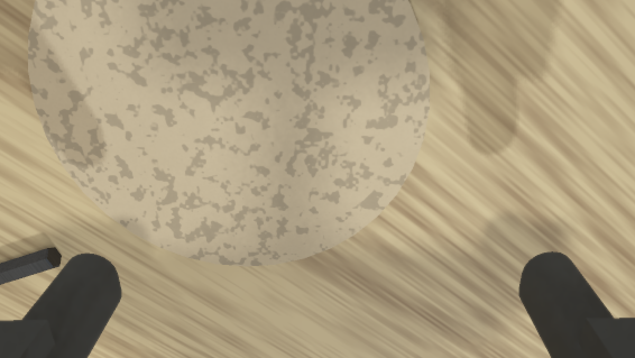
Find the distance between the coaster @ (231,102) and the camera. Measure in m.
0.127 m
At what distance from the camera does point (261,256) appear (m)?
0.150 m
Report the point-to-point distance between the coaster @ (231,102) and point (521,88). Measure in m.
0.075 m
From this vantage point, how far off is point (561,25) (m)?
0.119 m
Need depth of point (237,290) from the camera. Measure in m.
0.161 m
